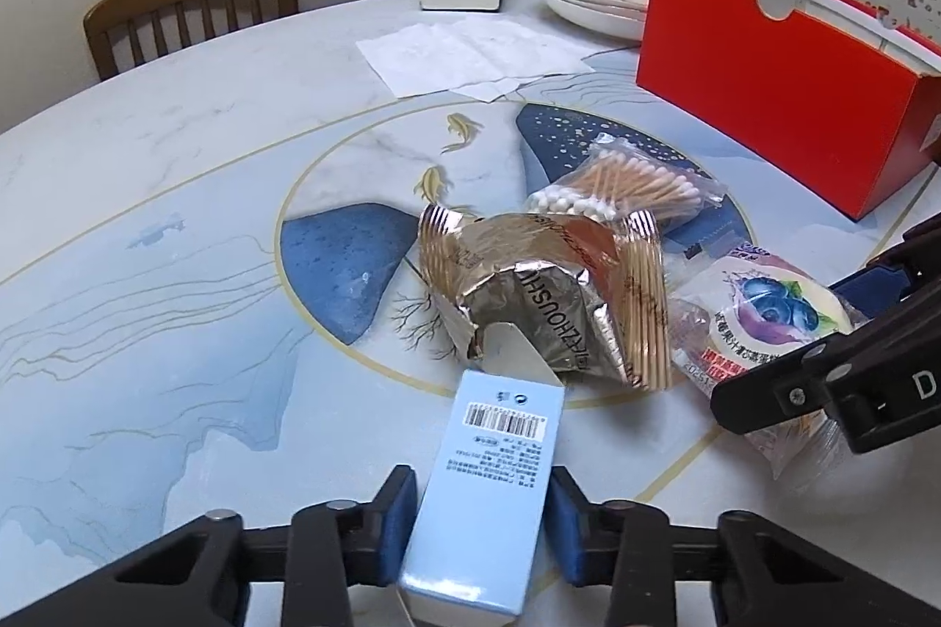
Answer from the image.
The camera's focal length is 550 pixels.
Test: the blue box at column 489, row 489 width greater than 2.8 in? no
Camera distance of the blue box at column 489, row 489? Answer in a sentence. The estimated depth of the blue box at column 489, row 489 from the camera is 133 mm.
